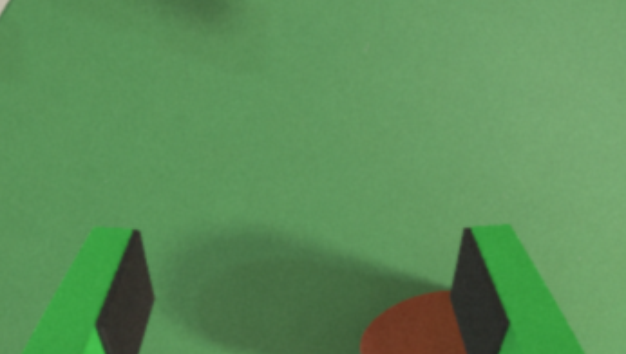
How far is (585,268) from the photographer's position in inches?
9.51

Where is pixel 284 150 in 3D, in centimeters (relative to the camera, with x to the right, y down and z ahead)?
(-1.0, -0.9, 19.1)

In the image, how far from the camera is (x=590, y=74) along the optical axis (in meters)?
0.18

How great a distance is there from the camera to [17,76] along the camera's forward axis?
16.9 cm

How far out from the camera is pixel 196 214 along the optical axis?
8.10 inches

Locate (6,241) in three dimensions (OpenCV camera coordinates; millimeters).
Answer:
(-134, 32, 212)

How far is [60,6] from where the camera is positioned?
0.511 feet

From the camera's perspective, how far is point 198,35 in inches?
6.50

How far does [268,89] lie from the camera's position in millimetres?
177

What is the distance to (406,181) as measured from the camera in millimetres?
203

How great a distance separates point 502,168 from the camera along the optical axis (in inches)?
7.98
